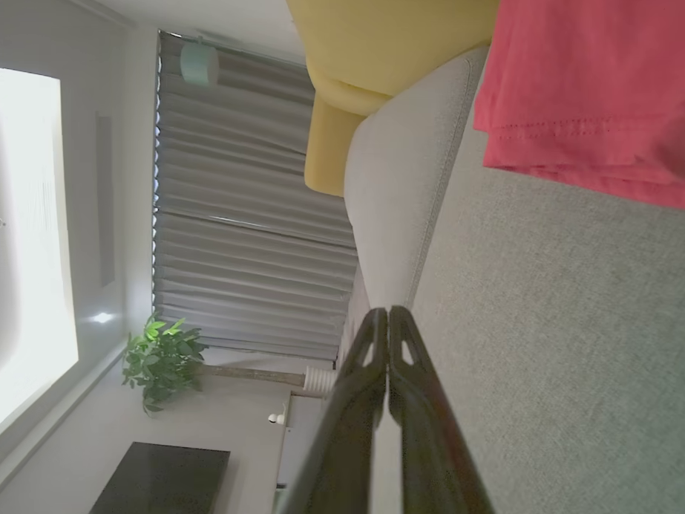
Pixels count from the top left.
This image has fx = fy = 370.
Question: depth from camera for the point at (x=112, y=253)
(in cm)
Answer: Around 370.5 cm.

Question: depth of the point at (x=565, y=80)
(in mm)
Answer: Looks like 138 mm.

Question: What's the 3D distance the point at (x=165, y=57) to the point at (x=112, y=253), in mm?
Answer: Roughly 1814 mm in a straight line.

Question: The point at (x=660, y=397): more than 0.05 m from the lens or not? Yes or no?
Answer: Yes.

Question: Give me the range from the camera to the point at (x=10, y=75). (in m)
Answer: The point at (x=10, y=75) sits about 2.327 m away.

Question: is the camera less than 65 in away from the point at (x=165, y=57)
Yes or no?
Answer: No.

